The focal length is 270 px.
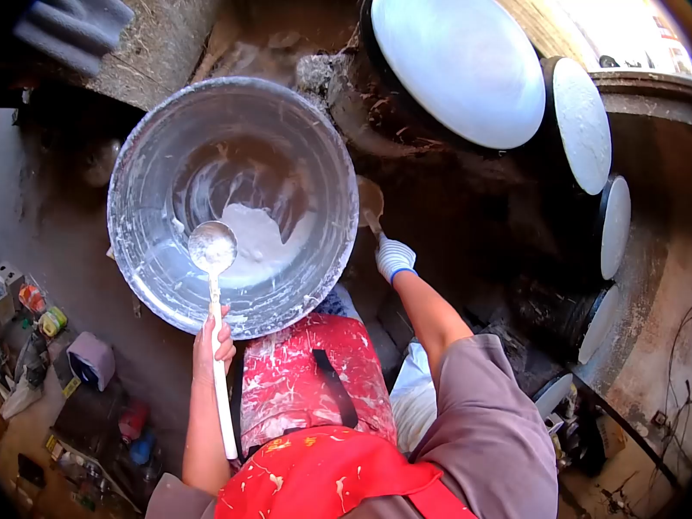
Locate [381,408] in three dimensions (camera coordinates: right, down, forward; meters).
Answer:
(0.073, 0.302, 0.476)

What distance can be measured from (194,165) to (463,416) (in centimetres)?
70.5

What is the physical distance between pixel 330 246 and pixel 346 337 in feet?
0.842

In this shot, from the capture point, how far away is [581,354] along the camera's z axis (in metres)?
0.677

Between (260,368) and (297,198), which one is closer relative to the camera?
(260,368)

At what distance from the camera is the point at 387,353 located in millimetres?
1104

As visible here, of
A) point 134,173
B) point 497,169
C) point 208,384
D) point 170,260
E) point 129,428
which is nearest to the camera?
point 208,384

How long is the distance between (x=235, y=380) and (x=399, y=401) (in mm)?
548

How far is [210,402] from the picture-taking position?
338 mm

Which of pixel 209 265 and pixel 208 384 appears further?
pixel 209 265

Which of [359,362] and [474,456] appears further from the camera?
[359,362]

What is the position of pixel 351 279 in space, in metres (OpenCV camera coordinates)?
(0.024, 0.097, 1.259)

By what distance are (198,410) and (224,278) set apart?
364mm

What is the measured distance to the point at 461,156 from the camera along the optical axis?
2.594ft

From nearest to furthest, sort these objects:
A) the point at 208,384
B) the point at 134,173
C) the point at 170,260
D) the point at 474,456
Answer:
the point at 474,456, the point at 208,384, the point at 134,173, the point at 170,260

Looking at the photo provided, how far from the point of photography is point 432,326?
368 mm

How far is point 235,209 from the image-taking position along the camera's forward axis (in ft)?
1.970

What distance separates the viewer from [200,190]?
0.570m

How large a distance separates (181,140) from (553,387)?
1.431 metres

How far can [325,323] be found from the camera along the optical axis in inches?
26.85

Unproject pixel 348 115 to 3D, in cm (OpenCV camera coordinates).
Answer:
(0.8, -35.1, 57.8)

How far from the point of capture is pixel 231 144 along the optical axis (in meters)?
0.556

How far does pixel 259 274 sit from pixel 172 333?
3.124 feet
